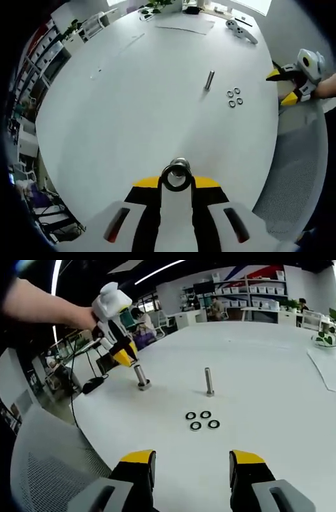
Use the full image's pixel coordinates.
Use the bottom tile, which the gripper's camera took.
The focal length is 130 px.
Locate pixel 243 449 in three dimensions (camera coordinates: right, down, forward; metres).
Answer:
(0.104, 0.089, 0.151)

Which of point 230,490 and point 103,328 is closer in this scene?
point 230,490

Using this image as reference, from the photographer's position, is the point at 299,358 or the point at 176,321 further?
the point at 176,321

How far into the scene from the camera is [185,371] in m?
0.386

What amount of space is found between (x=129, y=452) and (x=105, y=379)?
430 millimetres

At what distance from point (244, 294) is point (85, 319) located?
17.000ft

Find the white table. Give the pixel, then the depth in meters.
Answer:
(279, 432), 0.144 meters

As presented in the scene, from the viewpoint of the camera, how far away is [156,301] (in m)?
4.949

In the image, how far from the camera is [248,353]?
1.245 feet

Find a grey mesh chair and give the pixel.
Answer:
[51,483]

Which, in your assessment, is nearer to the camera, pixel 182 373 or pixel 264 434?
pixel 264 434

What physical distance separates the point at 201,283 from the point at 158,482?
14.121 ft

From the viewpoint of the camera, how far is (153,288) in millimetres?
4562

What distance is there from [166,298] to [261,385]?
19.259 feet

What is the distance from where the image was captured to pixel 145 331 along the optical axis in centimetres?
237.6

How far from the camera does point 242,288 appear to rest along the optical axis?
327.4cm

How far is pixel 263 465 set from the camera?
0.210ft

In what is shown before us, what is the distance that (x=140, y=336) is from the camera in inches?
91.00

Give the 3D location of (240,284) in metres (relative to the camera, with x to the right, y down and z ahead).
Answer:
(2.342, -3.649, 3.226)
